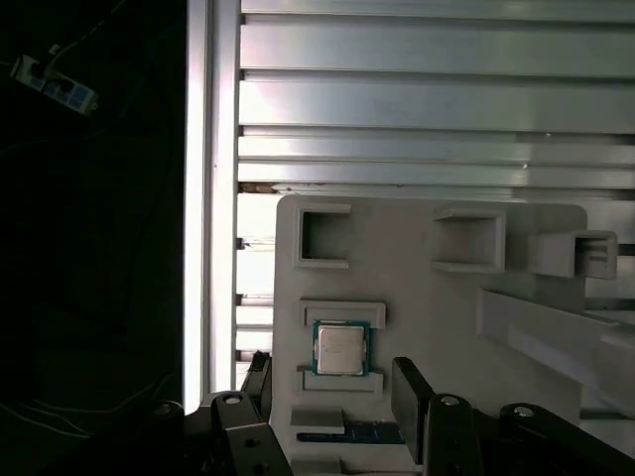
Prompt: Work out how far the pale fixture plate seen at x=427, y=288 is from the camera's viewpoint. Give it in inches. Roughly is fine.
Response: The pale fixture plate seen at x=427, y=288 sits 11in from the camera.

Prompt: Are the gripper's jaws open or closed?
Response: The gripper's jaws are open.

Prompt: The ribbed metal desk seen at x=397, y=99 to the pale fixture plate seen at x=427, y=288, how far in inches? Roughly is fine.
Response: Measured point to point, the ribbed metal desk seen at x=397, y=99 and the pale fixture plate seen at x=427, y=288 are 5in apart.

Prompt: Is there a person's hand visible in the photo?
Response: No, there isn't.

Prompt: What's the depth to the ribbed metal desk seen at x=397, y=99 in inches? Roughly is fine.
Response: The depth of the ribbed metal desk seen at x=397, y=99 is 11in.

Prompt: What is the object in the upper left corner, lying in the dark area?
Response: It looks like a power strip, pale with blue parts and a cord.

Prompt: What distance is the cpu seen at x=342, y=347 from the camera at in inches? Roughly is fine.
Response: From the viewpoint of this photo, the cpu seen at x=342, y=347 is 10in away.

